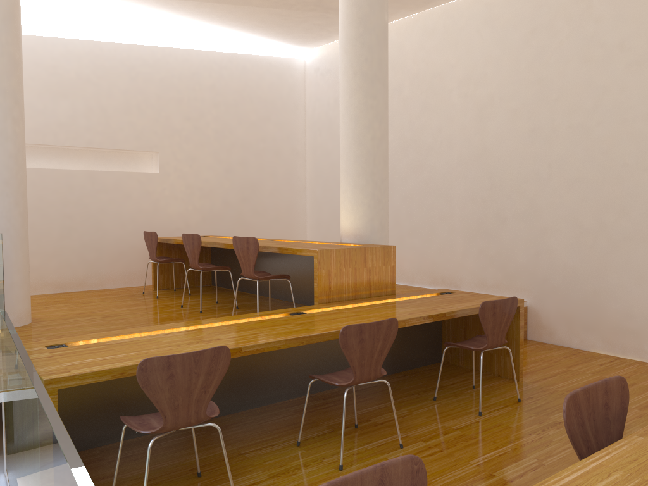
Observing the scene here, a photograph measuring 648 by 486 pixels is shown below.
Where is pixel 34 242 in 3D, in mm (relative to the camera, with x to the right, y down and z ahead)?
(-3154, -3, 6113)

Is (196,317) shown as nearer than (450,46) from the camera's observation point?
Yes

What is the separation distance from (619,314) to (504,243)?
127 centimetres

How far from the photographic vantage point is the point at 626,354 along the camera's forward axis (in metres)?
4.73

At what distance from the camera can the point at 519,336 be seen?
4061mm

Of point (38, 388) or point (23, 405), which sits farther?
point (23, 405)

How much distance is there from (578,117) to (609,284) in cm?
149

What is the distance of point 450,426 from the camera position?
3.24m

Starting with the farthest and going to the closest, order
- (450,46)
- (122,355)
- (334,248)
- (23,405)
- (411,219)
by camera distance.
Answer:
(411,219), (450,46), (334,248), (122,355), (23,405)

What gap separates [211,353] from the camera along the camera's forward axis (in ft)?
7.38

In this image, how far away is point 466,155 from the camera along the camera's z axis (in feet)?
19.6

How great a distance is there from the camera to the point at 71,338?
287 cm

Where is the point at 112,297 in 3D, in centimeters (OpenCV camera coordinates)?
(-221, 57, 588)

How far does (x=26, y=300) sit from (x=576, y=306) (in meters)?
4.68

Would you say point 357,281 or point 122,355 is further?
point 357,281

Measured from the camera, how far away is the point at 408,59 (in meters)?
6.58

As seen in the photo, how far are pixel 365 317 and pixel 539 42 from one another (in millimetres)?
3465

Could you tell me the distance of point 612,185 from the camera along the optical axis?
188 inches

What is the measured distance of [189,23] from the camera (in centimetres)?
696

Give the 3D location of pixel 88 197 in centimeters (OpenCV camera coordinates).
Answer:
(-270, -52, 644)

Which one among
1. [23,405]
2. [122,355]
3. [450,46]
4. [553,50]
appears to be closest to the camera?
[23,405]

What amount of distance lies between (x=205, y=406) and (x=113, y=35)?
5.75 metres

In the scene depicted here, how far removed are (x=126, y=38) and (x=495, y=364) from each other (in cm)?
559
